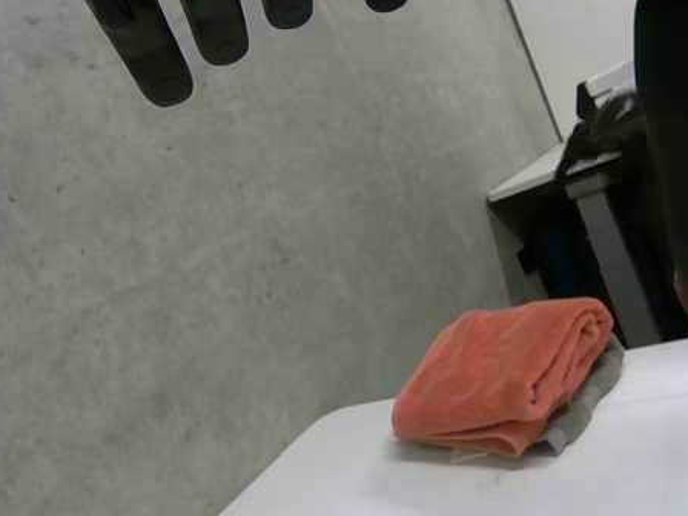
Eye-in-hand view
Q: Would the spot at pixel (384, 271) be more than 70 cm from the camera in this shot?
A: Yep
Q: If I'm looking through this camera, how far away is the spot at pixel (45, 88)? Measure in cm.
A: 75.8 cm
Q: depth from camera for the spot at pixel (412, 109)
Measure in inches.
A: 60.6 in
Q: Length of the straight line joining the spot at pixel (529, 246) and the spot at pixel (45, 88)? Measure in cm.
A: 153.1 cm
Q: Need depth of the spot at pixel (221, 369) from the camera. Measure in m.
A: 0.853 m
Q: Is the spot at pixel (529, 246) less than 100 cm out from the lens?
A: Nope
